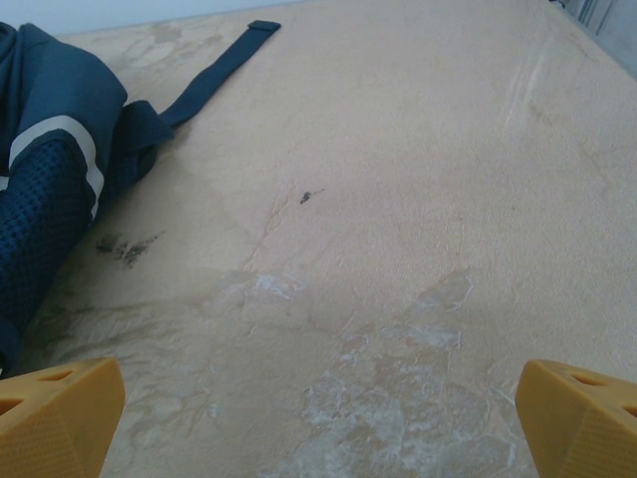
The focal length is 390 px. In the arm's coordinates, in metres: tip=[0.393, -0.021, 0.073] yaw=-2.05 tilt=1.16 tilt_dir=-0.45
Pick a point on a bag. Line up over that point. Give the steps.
Bag: at (76, 146)
Where the gripper would land: (331, 437)
Offset right in the picture ≈ -0.097 m
Offset up in the picture ≈ 0.091 m
Picture right, in the arm's axes = (cos(yaw), sin(yaw)) = (cos(-2.05), sin(-2.05)) = (-0.461, -0.887)
Picture up, in the arm's axes = (-sin(yaw), cos(yaw)) = (0.887, -0.461)
Move = offset right · picture right + offset up · picture up = -0.097 · (-0.461, -0.887) + 0.091 · (0.887, -0.461) = (0.125, 0.044) m
Target = tip + move = (0.393, -0.021) + (0.125, 0.044) = (0.518, 0.023) m
Distance to move = √(0.125² + 0.044²) = 0.133 m
Lined up before moving (within 0.02 m)? 0.133 ≥ 0.02, so no
